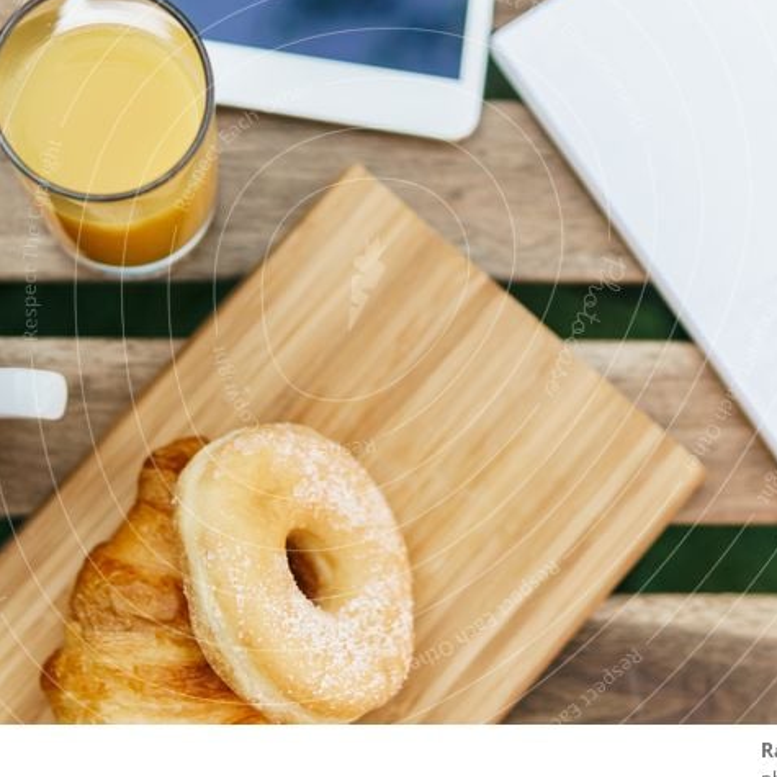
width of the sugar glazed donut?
9.5cm wide.

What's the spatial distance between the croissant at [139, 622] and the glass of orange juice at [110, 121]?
It comes to 15.6cm.

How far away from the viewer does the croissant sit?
54.3cm, roughly.

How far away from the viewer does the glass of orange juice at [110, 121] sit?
Looks like 54.3cm.

